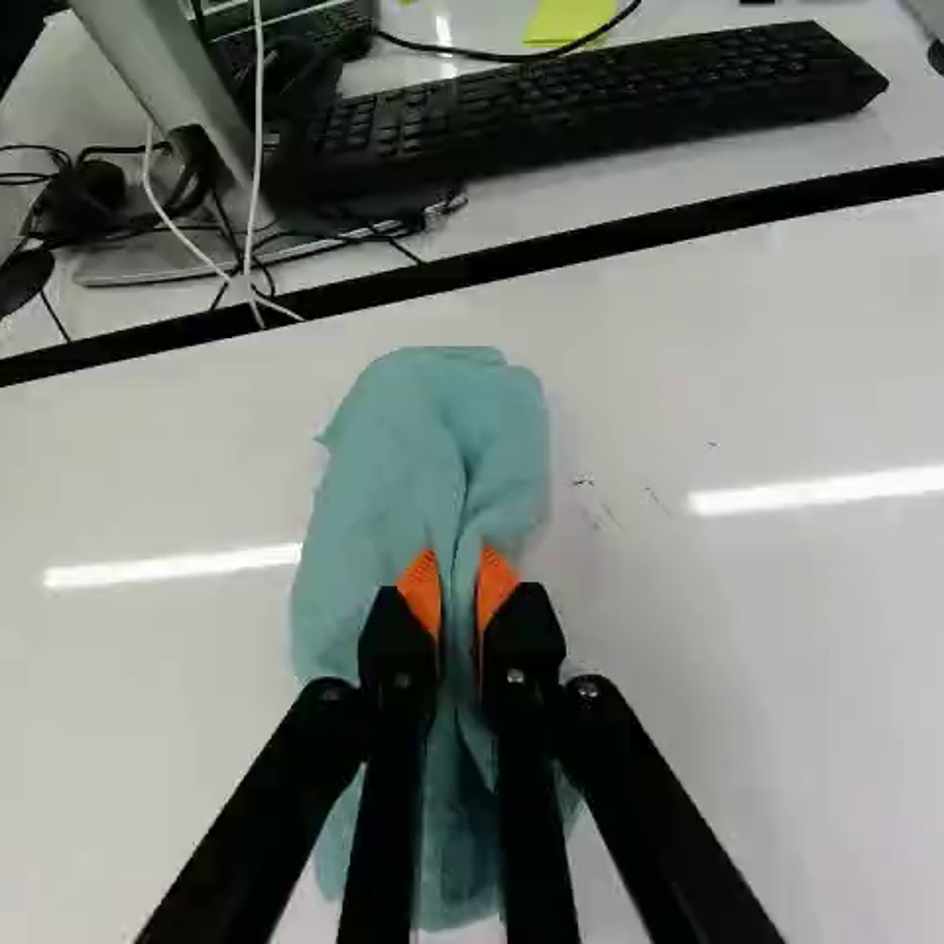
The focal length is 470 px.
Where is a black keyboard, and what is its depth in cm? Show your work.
Position in the image: (575, 107)
Edges: (274, 160), (860, 58)
Apparent size = √((860 - 274)² + (160 - 58)²) = 595 px
True size ≈ 43.6 cm
Distance from the camera = focal length · true size / apparent size = 470 · 43.6 / 595 = 34.4 cm
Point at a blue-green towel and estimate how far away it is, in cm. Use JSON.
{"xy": [439, 443], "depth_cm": 20.8}
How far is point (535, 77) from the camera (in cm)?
36.3
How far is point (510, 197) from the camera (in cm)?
35.5
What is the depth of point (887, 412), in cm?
24.0
